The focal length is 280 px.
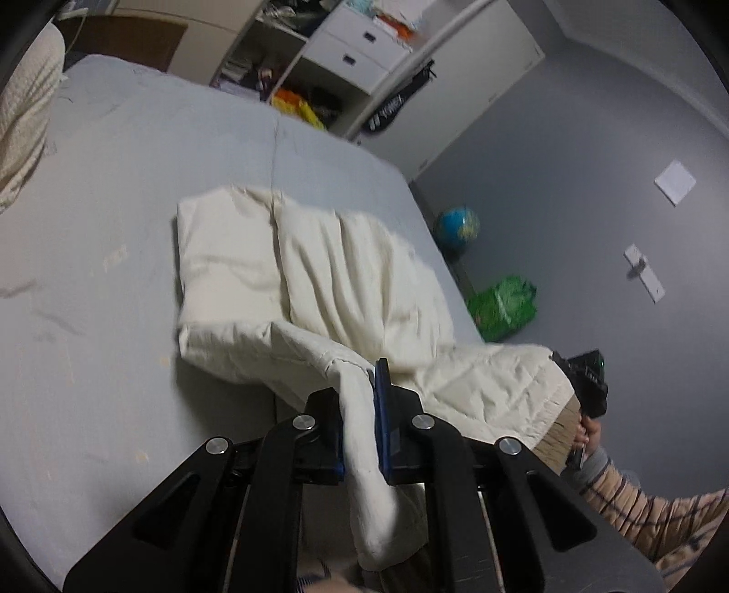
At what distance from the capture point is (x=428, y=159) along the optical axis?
2.36m

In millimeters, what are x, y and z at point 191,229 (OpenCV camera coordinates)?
(-227, -91, 309)

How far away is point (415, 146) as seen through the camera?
219.0 cm

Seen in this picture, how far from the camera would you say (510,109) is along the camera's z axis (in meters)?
1.74

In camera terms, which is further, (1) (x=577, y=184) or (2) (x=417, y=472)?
(1) (x=577, y=184)

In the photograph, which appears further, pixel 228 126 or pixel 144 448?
pixel 228 126

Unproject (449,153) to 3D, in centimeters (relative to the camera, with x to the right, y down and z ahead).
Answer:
(77.2, -131.2, 222.9)

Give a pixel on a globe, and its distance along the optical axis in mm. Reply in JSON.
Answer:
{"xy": [457, 226], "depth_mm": 1667}

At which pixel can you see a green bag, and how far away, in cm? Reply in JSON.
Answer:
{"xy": [501, 310], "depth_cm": 144.7}

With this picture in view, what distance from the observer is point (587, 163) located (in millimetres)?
1238

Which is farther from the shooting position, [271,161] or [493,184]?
[493,184]

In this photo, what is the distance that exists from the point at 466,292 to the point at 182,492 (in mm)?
1970

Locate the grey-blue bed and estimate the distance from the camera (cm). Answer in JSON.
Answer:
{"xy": [137, 183], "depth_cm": 33.2}

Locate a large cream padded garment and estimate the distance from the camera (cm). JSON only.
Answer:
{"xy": [319, 265], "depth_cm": 35.3}

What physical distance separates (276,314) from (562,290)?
1634 mm

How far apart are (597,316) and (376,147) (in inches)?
79.44

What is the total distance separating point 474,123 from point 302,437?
2.73 metres

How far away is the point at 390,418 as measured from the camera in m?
0.09

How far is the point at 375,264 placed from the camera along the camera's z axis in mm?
410

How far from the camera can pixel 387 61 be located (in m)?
1.17

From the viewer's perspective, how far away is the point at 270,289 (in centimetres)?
33.5
